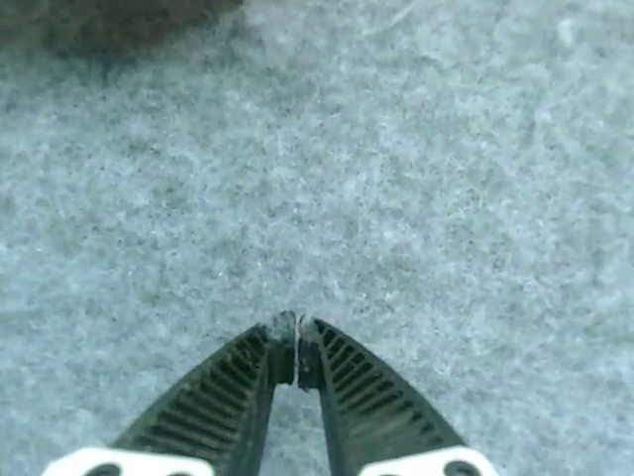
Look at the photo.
Distance of the point at 474,59 relative to the point at 52,188?
(A) 0.302 metres (B) 0.068 metres (C) 0.144 metres (D) 0.635 metres
C
how far the point at 404,70 from the point at 524,231
(A) 0.042 metres (B) 0.064 metres
B
I'd like the distance from the camera to the point at 421,387.
(A) 0.133 metres (B) 0.068 metres
A
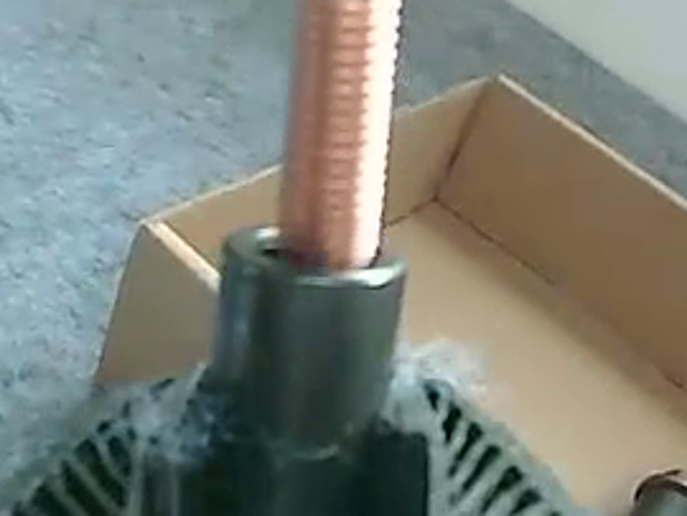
Distance of the point at 375,509 relative to the point at 108,458?
(A) 0.027 metres (B) 0.056 metres
A
how far the point at 466,489 from the point at 352,377
0.015 metres
I'd like the distance from the camera to the point at 466,489.
(A) 0.012 metres (B) 0.024 metres (C) 0.050 metres (D) 0.106 metres
D
